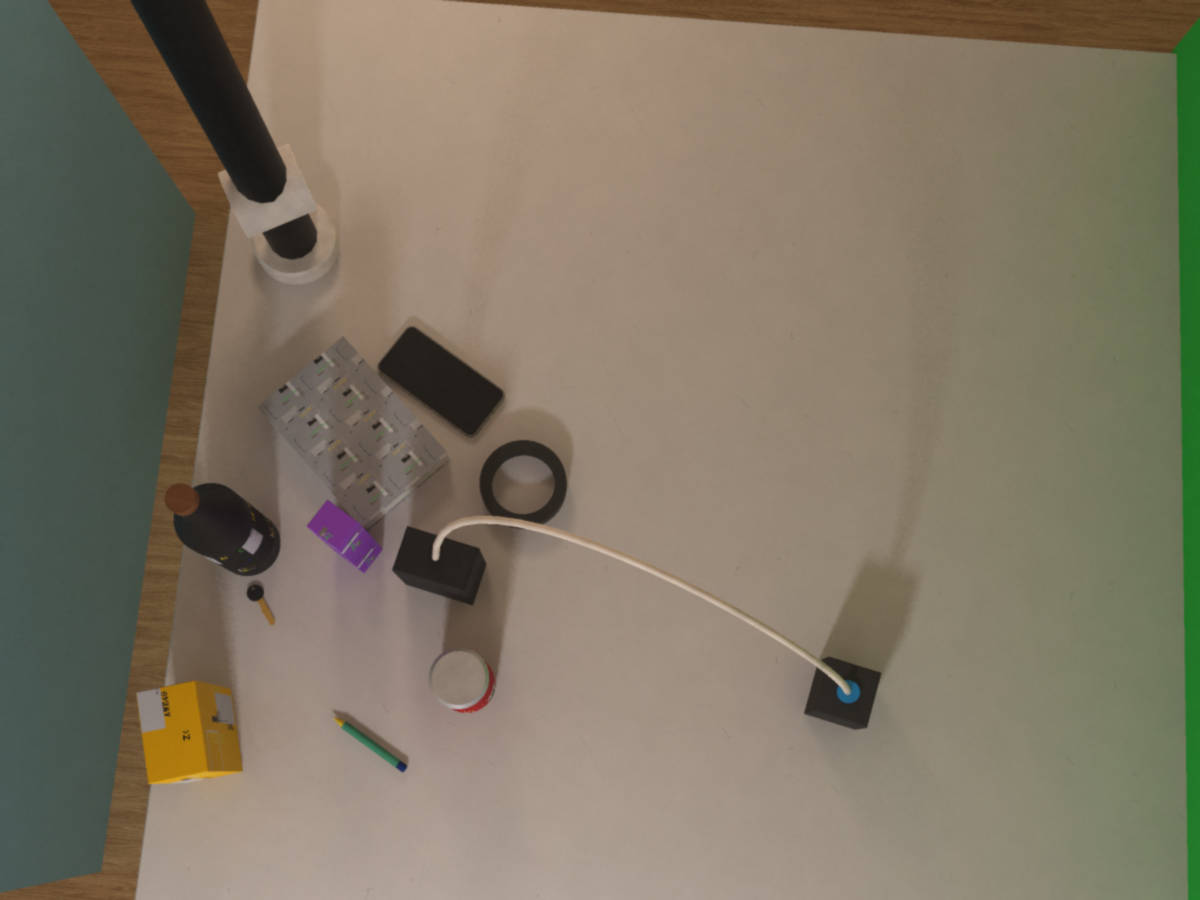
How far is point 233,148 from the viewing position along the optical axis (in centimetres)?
148.6

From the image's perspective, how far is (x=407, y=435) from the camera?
5.639 ft

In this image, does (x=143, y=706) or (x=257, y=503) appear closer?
(x=143, y=706)

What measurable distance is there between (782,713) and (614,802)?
22.0cm

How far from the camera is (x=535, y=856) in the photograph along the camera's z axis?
164.9 centimetres

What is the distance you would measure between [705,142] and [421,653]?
73.1 centimetres

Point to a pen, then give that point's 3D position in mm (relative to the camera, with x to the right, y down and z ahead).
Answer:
(371, 744), at (-263, 339, 1664)

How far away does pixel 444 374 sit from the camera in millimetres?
1762

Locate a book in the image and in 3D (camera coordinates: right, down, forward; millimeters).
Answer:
(354, 433), at (-291, -20, 1719)

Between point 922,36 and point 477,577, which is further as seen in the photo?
point 922,36

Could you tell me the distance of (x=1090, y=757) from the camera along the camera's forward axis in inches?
66.11

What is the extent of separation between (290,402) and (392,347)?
141 millimetres

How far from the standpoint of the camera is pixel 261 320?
5.851 ft

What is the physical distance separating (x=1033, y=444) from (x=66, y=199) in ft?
4.566

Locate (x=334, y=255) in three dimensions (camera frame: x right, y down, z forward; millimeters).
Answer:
(-328, -240, 1786)

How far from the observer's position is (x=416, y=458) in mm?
1713

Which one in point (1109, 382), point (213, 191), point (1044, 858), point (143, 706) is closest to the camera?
point (143, 706)

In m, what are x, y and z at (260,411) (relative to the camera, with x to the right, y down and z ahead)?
(-0.404, -0.046, 1.724)

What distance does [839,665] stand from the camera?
162.3cm
